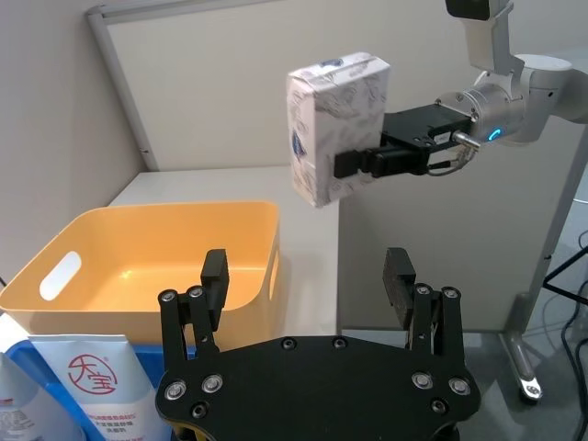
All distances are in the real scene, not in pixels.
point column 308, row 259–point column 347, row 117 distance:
15.2 in
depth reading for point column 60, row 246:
17.4 in
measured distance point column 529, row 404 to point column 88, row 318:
58.5 in
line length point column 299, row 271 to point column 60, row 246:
13.2 in
